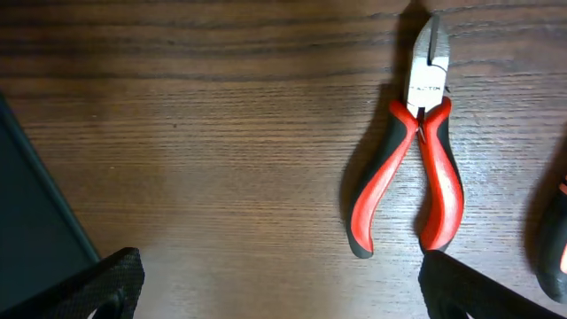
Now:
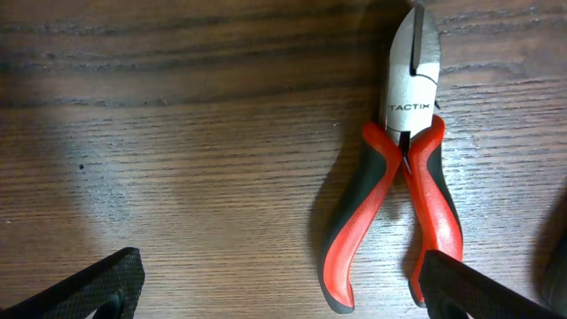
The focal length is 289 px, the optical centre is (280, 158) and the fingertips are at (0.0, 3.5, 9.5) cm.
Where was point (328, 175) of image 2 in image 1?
[360, 142]
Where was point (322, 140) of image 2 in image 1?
[358, 113]
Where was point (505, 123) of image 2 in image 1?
[501, 106]
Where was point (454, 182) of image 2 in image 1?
[459, 153]
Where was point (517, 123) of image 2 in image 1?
[511, 107]
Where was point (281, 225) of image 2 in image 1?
[320, 182]
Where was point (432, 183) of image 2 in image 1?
[441, 152]
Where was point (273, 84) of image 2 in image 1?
[325, 69]
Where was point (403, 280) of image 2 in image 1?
[414, 238]
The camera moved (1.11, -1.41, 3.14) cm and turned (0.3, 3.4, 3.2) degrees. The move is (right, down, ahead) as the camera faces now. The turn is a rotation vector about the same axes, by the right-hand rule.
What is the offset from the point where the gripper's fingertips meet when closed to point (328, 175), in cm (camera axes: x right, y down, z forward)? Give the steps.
In image 1: (360, 142)
Lens distortion: small
Corrected for the turn = (360, 142) rotated by (-0.3, -3.4, -3.2) degrees = (341, 140)
Disparity in y = 140 - 175 = -35 px
Pixels from centre = 140 - 158 = -18 px
Depth = (focal length * move down - pixels from centre * move ahead) / disparity = (289 * (-1.41) - (-18) * 3.14) / (-35) = (-407.49 - (-56.52)) / (-35) = -350.97 / (-35) = 10.0 cm
Right of the camera = (x - centre x) * depth / focal length = (328 - 280) * 10.0 / 289 = 1.7 cm
Down from the camera = (y - centre y) * depth / focal length = (175 - 158) * 10.0 / 289 = 0.6 cm
From the fingertips = (right, down, depth) - fingertips = (1.7, 0.6, 10.0) - (0.0, 3.5, 9.5) = (1.7, -2.9, 0.5) cm
Between the fingers? no
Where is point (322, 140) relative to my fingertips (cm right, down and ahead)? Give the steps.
In image 1: (358, 113)
Lens distortion: small
Corrected for the turn = (358, 113) rotated by (-0.3, -3.4, -3.2) degrees = (337, 111)
Disparity in y = 111 - 140 = -29 px
Pixels from centre = 111 - 158 = -47 px
Depth = (focal length * move down - pixels from centre * move ahead) / disparity = (289 * (-1.41) - (-47) * 3.14) / (-29) = (-407.49 - (-147.58)) / (-29) = -259.91 / (-29) = 9.0 cm
Right of the camera = (x - centre x) * depth / focal length = (322 - 280) * 9.0 / 289 = 1.3 cm
Down from the camera = (y - centre y) * depth / focal length = (140 - 158) * 9.0 / 289 = -0.6 cm
From the fingertips = (right, down, depth) - fingertips = (1.3, -0.6, 9.0) - (0.0, 3.5, 9.5) = (1.3, -4.1, -0.5) cm
Between the fingers? no
